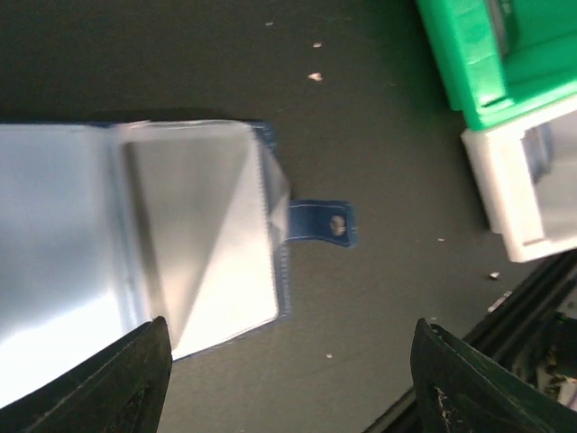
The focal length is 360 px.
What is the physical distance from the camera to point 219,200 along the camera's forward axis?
0.154m

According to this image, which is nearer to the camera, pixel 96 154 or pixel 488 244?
pixel 96 154

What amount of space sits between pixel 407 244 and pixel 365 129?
0.087m

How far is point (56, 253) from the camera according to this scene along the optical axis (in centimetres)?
12.0

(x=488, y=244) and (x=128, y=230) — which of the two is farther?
(x=488, y=244)

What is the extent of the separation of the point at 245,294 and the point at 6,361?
0.288ft

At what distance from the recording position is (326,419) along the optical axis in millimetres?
210

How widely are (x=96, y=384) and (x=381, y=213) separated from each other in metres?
0.200

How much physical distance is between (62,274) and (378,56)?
0.213 m

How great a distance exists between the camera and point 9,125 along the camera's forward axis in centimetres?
11.3

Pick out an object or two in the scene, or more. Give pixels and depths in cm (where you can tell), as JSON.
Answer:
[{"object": "white bin", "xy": [527, 189], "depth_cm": 26.2}, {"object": "card holder", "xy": [135, 244], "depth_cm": 13.5}, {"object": "green bin", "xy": [505, 54]}]

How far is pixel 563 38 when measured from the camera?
11.35 inches

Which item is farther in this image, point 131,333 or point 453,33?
point 453,33

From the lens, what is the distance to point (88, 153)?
12.5 centimetres

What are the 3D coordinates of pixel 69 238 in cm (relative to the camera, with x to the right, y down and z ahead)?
(-7.7, 0.7, 12.2)

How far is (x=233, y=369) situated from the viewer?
6.82 inches

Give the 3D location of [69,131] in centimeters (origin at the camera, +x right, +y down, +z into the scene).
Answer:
(-7.6, -3.1, 12.1)

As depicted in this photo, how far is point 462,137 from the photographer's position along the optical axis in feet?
0.922
